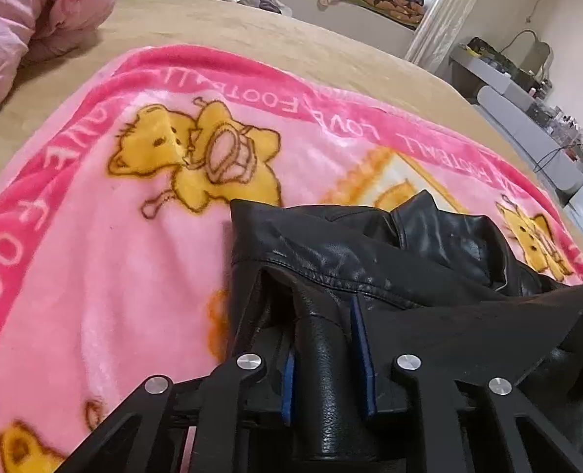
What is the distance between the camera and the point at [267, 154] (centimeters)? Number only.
34.1
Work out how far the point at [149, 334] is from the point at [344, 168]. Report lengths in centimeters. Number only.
29.5
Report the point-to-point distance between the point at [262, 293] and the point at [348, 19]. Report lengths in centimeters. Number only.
276.1
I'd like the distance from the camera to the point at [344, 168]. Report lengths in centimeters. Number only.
37.2
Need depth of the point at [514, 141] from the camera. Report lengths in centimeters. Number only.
148.7
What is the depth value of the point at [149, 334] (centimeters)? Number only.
17.3
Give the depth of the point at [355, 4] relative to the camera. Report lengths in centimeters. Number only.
198.7
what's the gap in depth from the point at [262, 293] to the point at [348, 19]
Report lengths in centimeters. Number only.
192.9
